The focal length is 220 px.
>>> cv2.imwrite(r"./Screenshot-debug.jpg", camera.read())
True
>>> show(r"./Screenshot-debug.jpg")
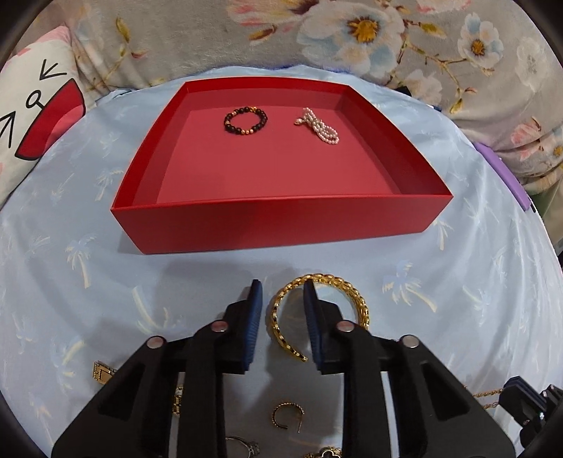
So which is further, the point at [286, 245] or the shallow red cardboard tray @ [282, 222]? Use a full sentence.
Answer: Of the point at [286, 245] and the shallow red cardboard tray @ [282, 222], the more distant from the viewpoint is the point at [286, 245].
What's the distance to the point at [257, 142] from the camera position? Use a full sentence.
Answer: Seen from the camera, the point at [257, 142] lies at a depth of 22.3 centimetres.
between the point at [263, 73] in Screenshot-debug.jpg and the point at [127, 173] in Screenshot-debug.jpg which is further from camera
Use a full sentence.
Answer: Between the point at [263, 73] in Screenshot-debug.jpg and the point at [127, 173] in Screenshot-debug.jpg, the greater distance from the camera belongs to the point at [263, 73] in Screenshot-debug.jpg.
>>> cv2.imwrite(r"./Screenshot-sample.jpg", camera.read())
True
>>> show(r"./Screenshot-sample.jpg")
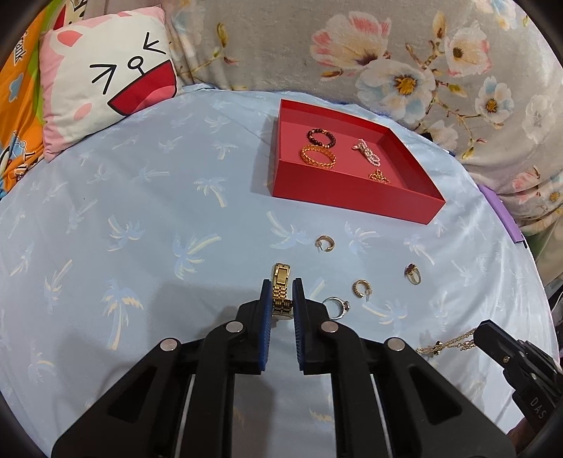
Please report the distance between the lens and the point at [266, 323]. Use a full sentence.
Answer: The distance between the camera and the point at [266, 323] comes out to 8.3 centimetres.
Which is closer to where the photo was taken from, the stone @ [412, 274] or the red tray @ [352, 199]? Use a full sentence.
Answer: Between the stone @ [412, 274] and the red tray @ [352, 199], the one more in the foreground is the stone.
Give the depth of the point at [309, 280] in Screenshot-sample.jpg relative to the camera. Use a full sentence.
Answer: The range from the camera to the point at [309, 280] in Screenshot-sample.jpg is 18.2 centimetres.
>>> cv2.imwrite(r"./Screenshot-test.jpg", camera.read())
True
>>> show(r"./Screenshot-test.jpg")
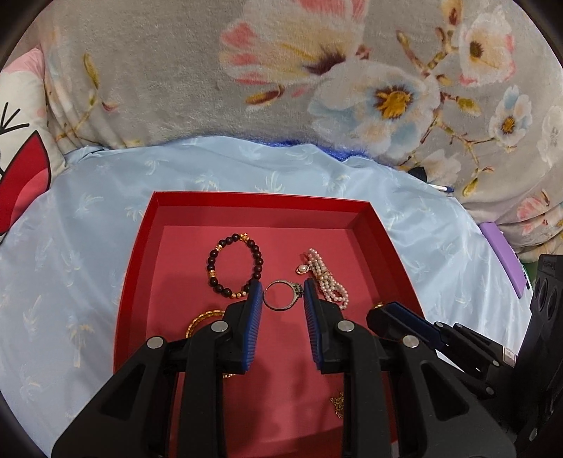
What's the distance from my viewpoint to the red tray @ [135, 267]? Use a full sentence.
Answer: The distance between the lens and the red tray @ [135, 267] is 14.1 centimetres.
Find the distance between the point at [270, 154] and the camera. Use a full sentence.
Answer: Relative to the camera, the point at [270, 154] sits at a depth of 31.5 centimetres.
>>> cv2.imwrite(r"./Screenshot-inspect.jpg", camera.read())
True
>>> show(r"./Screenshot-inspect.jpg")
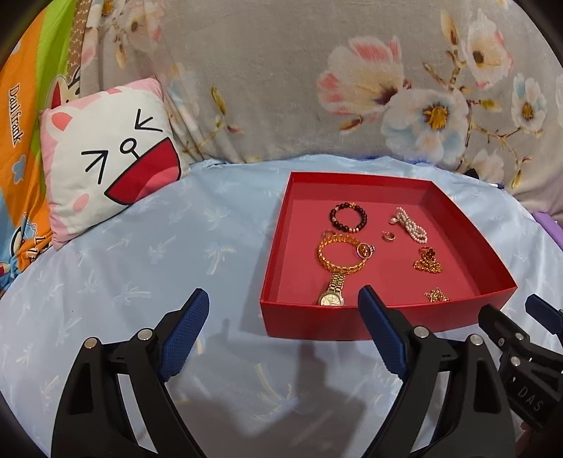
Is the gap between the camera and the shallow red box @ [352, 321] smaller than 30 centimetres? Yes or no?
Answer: yes
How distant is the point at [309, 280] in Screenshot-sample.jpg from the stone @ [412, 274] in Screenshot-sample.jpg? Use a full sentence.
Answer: The point at [309, 280] in Screenshot-sample.jpg lies at a distance from the stone @ [412, 274] in Screenshot-sample.jpg of about 12.4 centimetres.
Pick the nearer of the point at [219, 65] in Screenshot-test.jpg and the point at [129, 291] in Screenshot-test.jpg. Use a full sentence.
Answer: Comparing the point at [219, 65] in Screenshot-test.jpg and the point at [129, 291] in Screenshot-test.jpg, the smaller distance from the camera belongs to the point at [129, 291] in Screenshot-test.jpg.
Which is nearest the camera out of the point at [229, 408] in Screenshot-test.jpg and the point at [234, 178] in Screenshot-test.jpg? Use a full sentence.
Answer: Of the point at [229, 408] in Screenshot-test.jpg and the point at [234, 178] in Screenshot-test.jpg, the lower depth value goes to the point at [229, 408] in Screenshot-test.jpg.
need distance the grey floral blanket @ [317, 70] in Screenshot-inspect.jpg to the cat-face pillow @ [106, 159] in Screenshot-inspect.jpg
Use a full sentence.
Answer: Measured in 3D, the distance from the grey floral blanket @ [317, 70] in Screenshot-inspect.jpg to the cat-face pillow @ [106, 159] in Screenshot-inspect.jpg is 44.1 centimetres.
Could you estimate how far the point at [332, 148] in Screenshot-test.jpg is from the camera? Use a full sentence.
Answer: The scene depth at the point at [332, 148] in Screenshot-test.jpg is 35.3 centimetres.
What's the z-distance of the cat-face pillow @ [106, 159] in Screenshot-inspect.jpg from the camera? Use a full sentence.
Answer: The cat-face pillow @ [106, 159] in Screenshot-inspect.jpg appears at a camera distance of 29.7 centimetres.
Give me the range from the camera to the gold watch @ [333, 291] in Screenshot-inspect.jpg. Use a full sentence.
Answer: The estimated depth of the gold watch @ [333, 291] in Screenshot-inspect.jpg from the camera is 17.8 centimetres.
